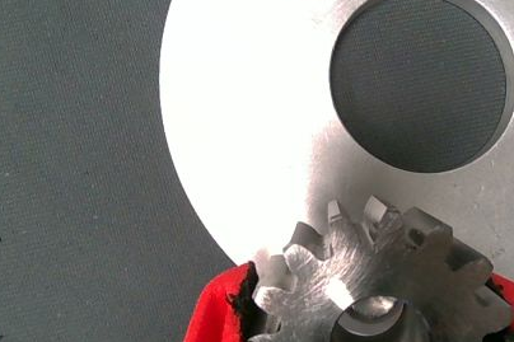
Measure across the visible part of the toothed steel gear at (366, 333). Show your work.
Real span ≈ 3.4 cm
Edge pixels: (263, 333), (489, 333)
Span in the image = 489 − 263 = 226 px
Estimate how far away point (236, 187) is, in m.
0.123
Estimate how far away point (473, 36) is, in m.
0.137
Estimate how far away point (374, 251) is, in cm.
7.4
